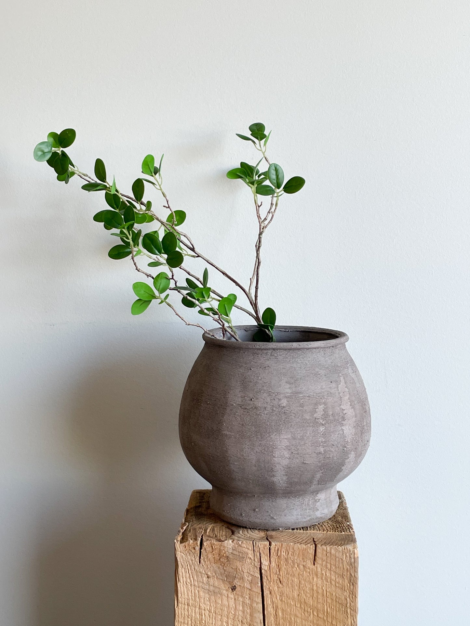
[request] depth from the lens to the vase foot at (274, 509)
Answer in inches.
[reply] roughly 34.9 in
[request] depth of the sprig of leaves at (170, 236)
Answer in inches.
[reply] roughly 35.6 in
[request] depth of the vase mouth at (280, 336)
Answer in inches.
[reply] roughly 38.9 in
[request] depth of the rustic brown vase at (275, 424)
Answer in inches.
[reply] roughly 33.4 in
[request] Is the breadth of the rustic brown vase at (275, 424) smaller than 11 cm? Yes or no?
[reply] no
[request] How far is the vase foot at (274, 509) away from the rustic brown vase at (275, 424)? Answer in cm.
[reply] roughly 10.2 cm
